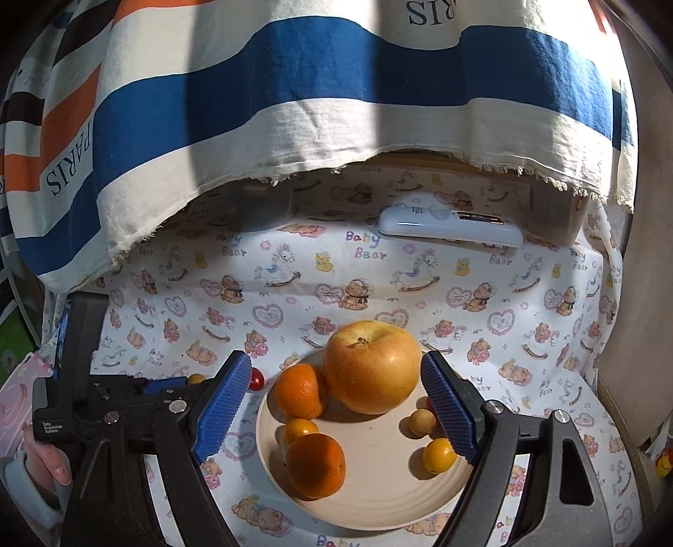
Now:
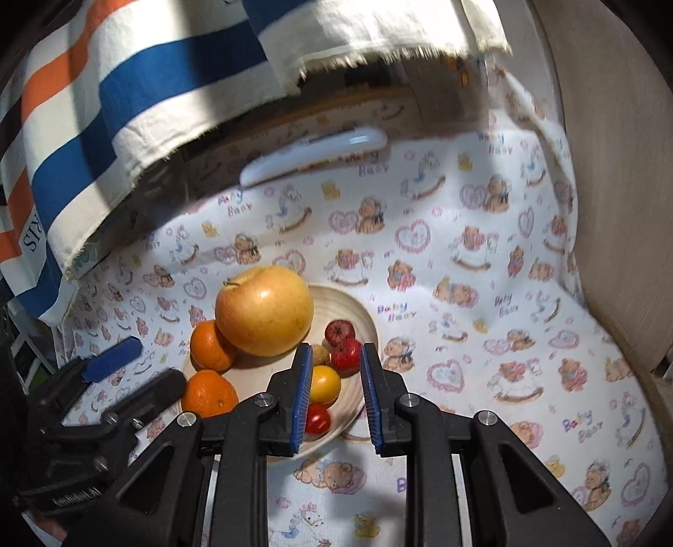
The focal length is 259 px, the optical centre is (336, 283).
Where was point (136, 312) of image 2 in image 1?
[169, 313]
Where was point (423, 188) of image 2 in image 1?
[524, 284]
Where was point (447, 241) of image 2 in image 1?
[524, 331]
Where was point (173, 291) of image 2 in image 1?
[236, 309]
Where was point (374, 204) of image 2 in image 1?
[487, 289]
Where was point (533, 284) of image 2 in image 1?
[564, 372]
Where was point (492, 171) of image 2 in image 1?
[571, 282]
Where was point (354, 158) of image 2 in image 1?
[492, 246]
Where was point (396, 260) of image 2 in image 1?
[480, 338]
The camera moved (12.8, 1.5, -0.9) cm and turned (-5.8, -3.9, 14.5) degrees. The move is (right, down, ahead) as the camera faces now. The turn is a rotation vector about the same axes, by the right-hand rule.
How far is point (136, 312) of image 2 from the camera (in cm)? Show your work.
In image 1: (169, 313)
Lens distortion: too large to triangulate
Estimated depth ≈ 31.5 cm
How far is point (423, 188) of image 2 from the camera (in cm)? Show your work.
In image 1: (524, 284)
Lens distortion: too large to triangulate
Estimated depth ≈ 21.7 cm
